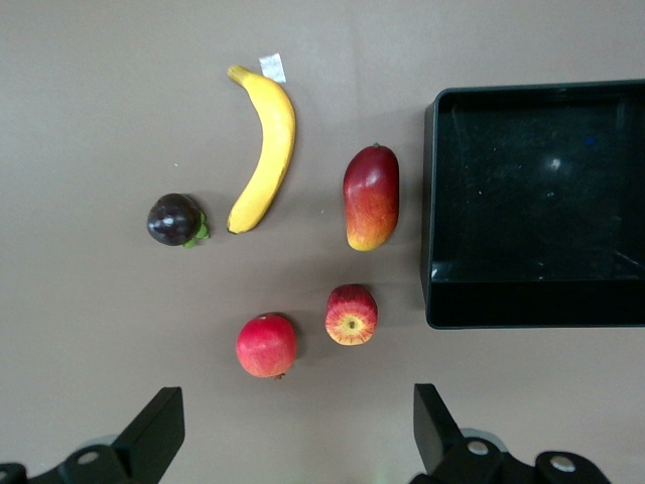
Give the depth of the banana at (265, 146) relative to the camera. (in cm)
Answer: 43 cm
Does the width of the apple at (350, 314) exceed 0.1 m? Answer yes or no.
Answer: No
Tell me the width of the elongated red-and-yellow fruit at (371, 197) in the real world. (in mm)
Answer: 59 mm
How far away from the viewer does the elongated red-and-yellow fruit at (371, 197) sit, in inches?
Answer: 17 in
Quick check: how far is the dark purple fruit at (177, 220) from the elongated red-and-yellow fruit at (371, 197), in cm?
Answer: 22 cm
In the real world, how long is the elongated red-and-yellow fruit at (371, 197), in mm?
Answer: 115 mm
